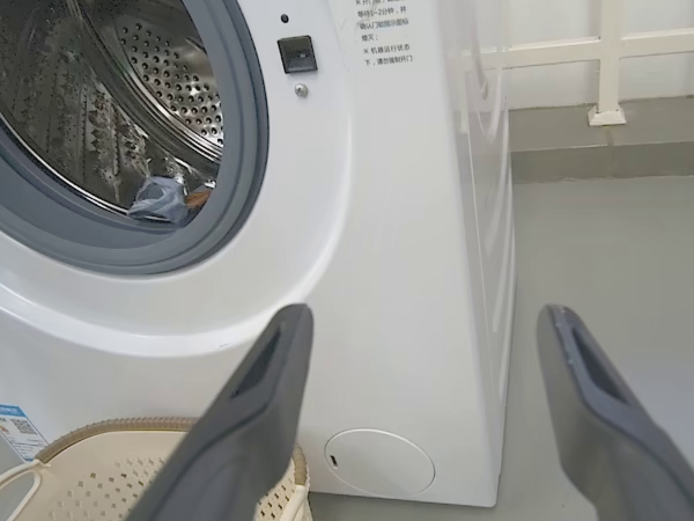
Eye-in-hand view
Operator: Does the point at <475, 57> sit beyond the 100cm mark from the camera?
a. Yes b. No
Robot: b
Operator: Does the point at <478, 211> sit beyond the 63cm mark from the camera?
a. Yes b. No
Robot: b
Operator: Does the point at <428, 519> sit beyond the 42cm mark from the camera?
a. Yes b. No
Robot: a
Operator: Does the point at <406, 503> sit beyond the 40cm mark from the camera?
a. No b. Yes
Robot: b
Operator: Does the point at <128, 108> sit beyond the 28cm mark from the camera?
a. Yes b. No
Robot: a
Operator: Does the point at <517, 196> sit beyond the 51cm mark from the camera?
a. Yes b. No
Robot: a
